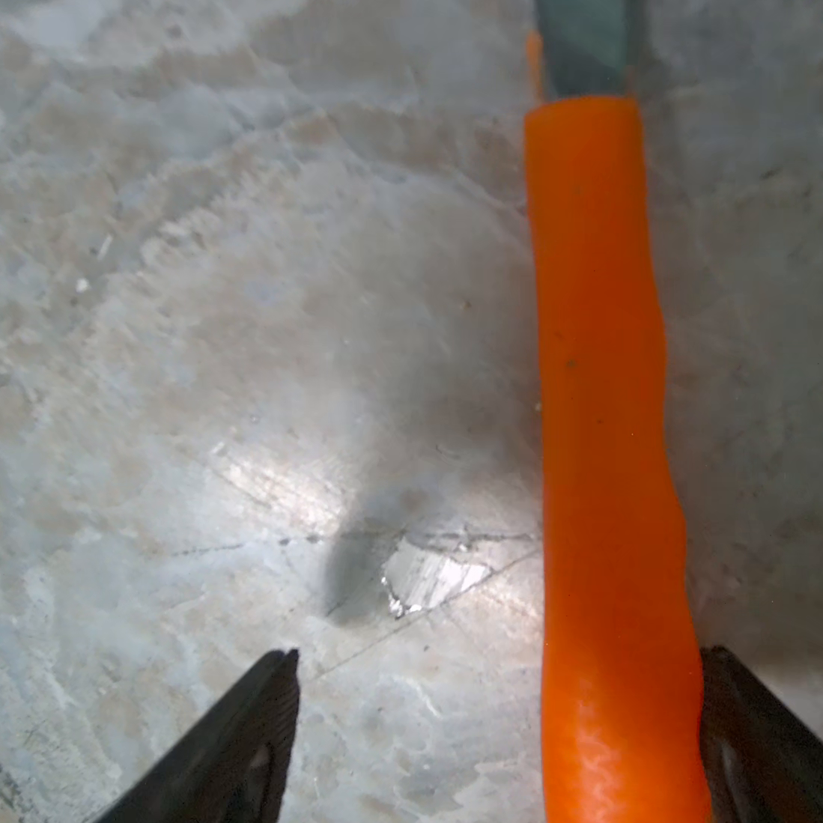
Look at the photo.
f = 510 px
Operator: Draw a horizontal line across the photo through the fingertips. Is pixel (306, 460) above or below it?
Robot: Pixel (306, 460) appears above the fingertips in the photo.
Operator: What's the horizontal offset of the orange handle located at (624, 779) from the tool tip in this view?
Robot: Roughly 2.1 cm right.
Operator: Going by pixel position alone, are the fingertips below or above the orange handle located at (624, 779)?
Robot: The fingertips appear above the orange handle located at (624, 779) in the frame.
